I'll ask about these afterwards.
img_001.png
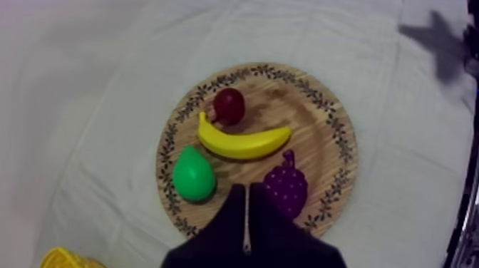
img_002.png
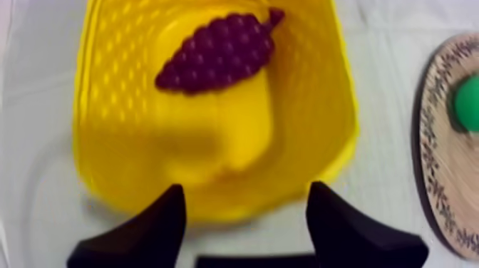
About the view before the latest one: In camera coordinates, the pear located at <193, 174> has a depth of 387 mm.
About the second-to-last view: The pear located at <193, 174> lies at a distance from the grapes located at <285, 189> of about 132 mm.
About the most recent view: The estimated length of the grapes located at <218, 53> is 128 mm.
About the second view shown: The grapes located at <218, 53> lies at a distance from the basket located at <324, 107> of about 101 mm.
